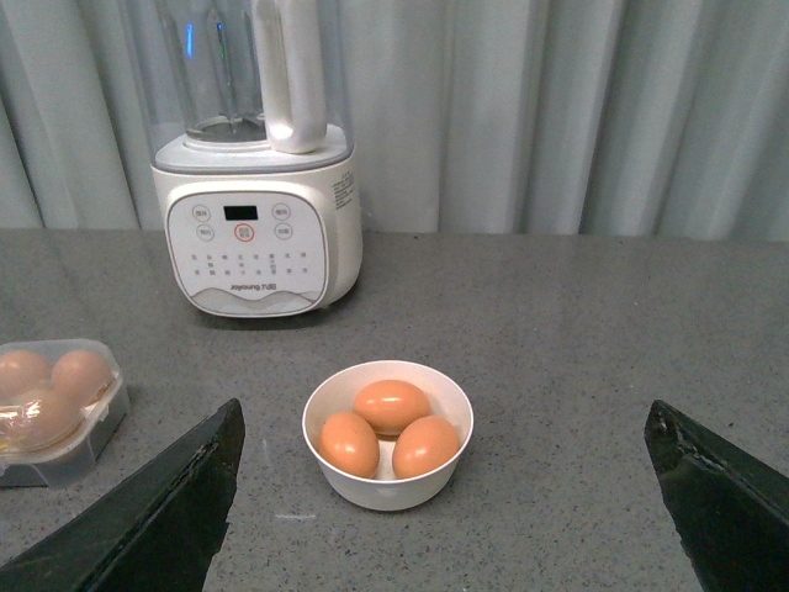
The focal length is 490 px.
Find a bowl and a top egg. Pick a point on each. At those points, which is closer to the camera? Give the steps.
Bowl: pixel (385, 492), depth: about 30.6 cm
Top egg: pixel (390, 403), depth: about 36.4 cm
Comparison: 30.6 < 36.4
Closer: bowl
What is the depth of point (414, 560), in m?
0.300
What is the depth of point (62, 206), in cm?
75.3
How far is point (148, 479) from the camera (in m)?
0.075
